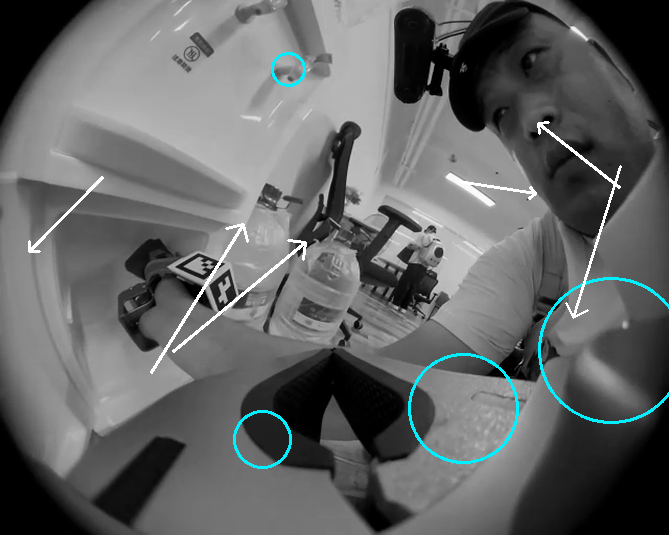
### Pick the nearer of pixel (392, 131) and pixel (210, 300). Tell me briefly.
Going with pixel (210, 300).

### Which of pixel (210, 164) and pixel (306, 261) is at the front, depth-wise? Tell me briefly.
Pixel (210, 164) is closer.

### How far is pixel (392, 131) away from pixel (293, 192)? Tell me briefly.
I get 1934 millimeters.

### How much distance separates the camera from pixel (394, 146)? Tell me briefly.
It's about 1834 millimeters away.

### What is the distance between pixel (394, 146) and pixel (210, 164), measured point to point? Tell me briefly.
Somewhere around 2542 millimeters.

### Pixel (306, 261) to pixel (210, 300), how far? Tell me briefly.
That's roughly 347 millimeters.

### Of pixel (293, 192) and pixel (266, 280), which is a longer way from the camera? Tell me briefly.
Pixel (293, 192) is more distant.

